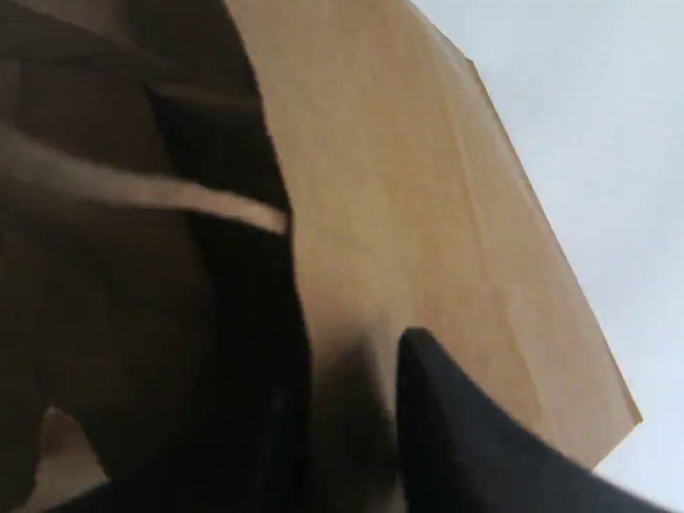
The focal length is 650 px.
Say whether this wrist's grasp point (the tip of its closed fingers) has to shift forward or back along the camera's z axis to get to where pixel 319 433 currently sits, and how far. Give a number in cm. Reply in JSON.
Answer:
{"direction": "back", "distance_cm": 2.5}

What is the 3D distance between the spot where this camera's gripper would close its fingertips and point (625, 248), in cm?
24.1

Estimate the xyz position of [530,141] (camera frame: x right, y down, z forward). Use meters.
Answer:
(0.101, -0.062, 0.345)

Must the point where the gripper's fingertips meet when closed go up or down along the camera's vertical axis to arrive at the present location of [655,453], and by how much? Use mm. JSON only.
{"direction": "down", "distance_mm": 68}

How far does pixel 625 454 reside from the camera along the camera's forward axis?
310 millimetres

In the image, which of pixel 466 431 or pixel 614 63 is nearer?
pixel 466 431

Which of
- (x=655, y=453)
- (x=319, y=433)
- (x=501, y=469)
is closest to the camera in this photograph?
(x=501, y=469)

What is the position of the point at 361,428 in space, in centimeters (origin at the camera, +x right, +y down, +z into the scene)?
(0.3, 2.7, 10.6)

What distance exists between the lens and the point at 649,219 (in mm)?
316

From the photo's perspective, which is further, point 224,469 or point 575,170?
point 575,170

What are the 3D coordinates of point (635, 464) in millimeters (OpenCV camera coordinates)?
(137, 97, 308)

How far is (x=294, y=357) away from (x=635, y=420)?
26.0cm

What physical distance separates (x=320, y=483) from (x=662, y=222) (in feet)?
0.893

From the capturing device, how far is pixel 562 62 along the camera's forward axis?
341 millimetres

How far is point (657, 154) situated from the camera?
1.041 ft

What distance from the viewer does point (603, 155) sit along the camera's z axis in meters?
0.328

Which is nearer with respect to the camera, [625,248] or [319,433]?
[319,433]

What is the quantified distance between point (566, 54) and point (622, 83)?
33mm

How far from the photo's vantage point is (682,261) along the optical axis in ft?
1.010

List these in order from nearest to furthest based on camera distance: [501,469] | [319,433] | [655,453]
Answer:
[501,469], [319,433], [655,453]

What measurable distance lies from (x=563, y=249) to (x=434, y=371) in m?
0.256

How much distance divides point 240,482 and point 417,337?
51mm

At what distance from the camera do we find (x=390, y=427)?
0.106m

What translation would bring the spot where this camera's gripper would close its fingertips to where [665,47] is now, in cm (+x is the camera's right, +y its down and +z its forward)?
(16.0, -12.8, 19.8)

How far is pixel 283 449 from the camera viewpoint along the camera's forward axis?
76 millimetres

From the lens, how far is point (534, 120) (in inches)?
13.58

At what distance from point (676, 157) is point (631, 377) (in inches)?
4.29
